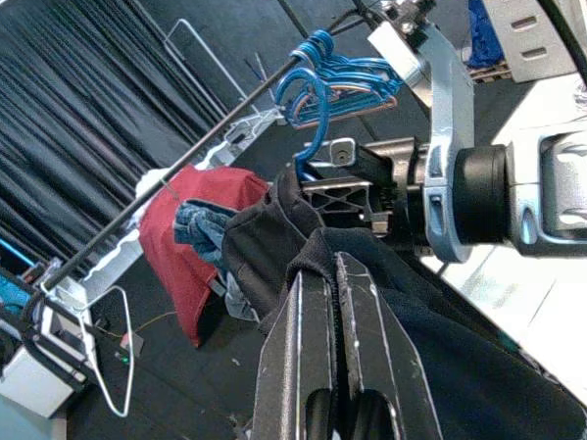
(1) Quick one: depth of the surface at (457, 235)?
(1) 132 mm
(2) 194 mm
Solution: 2
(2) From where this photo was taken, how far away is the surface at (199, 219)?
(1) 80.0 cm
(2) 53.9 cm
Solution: 1
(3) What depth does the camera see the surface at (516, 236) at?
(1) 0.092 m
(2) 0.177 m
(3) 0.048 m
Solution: 2
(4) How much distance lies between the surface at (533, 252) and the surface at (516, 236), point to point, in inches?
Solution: 0.4 in
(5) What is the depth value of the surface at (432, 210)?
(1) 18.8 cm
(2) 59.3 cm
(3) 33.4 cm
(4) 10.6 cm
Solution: 1
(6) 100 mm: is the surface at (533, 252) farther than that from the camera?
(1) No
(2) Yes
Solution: 2
